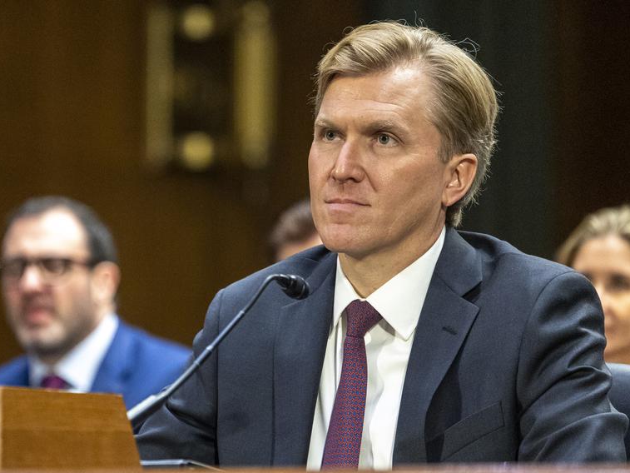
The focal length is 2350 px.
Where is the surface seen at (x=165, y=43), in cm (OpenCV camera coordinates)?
(-81, -104, 1269)

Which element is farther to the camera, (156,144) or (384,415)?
(156,144)

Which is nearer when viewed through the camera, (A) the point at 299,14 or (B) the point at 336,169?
(B) the point at 336,169

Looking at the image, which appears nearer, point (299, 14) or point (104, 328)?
point (104, 328)

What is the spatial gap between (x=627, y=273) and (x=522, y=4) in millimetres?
2311

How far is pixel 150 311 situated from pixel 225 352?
8.01 m

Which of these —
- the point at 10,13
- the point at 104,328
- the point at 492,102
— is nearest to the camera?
the point at 492,102

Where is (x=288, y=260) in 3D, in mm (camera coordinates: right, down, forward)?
(-60, 53, 5301)

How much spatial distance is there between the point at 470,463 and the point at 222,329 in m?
0.82

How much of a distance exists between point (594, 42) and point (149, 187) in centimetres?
312

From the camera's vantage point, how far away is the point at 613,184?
34.8 feet

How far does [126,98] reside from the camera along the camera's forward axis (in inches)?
501

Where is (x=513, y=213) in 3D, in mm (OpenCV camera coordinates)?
(839, -97, 9933)

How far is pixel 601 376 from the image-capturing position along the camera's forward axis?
13.9 feet

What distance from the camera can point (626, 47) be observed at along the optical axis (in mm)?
10717

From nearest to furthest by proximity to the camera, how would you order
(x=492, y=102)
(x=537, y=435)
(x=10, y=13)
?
(x=537, y=435) < (x=492, y=102) < (x=10, y=13)

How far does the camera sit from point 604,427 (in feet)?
13.4

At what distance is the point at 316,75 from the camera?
513 cm

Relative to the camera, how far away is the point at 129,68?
41.8 feet

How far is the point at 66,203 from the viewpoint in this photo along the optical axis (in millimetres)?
9941

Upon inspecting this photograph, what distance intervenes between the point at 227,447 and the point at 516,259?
69cm

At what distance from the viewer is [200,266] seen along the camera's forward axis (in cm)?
1300

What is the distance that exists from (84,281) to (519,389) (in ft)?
18.0
